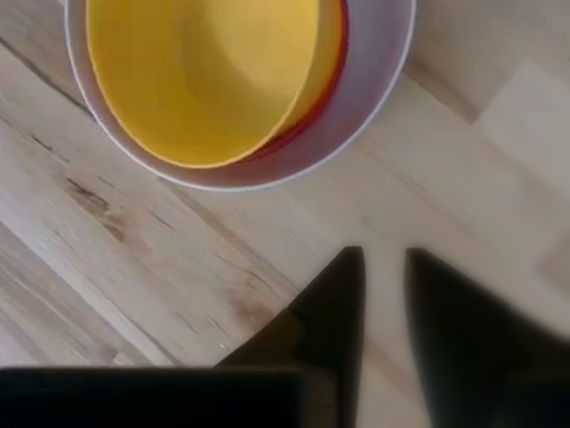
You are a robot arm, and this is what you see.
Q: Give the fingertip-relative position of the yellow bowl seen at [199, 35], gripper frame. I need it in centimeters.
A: Left 8.6 cm / up 4.9 cm / forward 15.9 cm.
